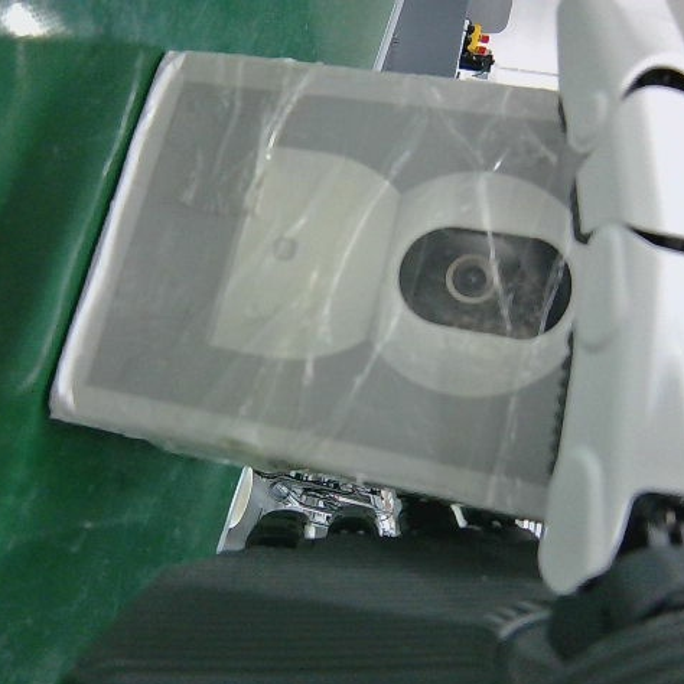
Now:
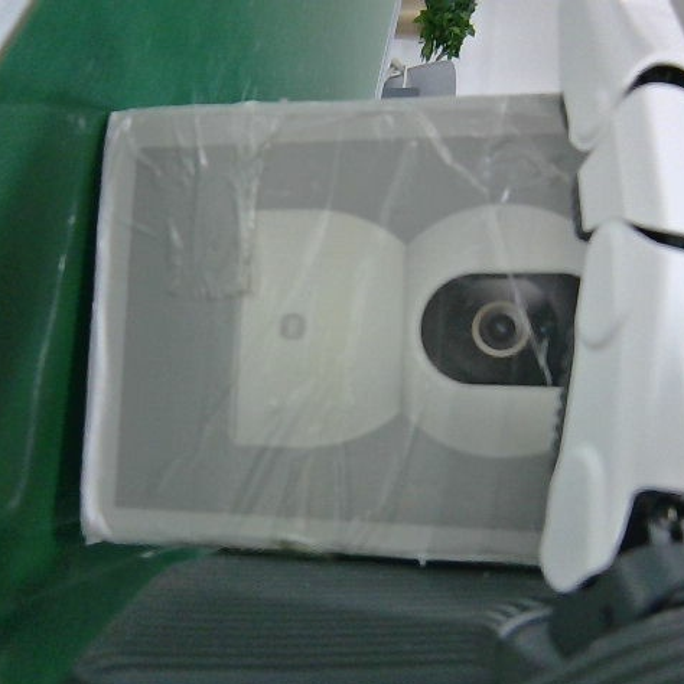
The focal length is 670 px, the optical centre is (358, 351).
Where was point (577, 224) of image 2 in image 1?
moved
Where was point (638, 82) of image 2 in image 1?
moved
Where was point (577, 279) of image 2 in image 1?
moved
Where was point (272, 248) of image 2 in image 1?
moved
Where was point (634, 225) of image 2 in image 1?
moved
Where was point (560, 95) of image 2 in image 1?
moved
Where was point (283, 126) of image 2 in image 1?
moved
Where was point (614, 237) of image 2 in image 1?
moved
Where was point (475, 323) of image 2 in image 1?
moved
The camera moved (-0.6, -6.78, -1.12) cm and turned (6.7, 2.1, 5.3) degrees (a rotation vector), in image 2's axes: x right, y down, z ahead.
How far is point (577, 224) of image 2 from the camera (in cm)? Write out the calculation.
Match in image 1: it moved, so can't triangulate
Depth ≈ 13.2 cm
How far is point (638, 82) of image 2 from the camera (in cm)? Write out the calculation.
Match in image 1: it moved, so can't triangulate
Depth ≈ 13.1 cm
